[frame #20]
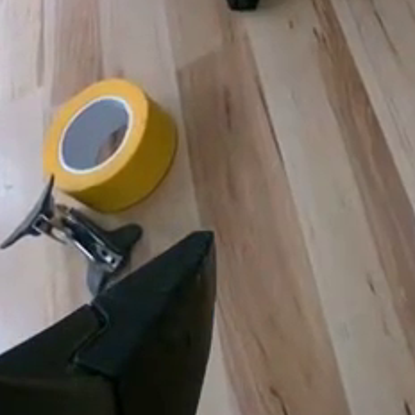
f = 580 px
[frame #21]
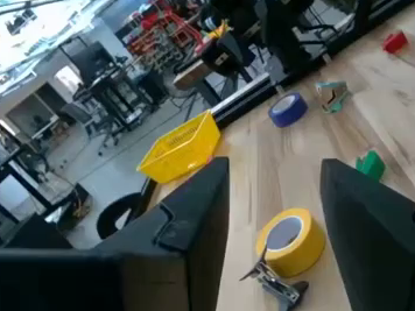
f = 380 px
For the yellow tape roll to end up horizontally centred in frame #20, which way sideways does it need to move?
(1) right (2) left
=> (1)
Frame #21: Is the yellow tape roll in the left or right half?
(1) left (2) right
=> (2)
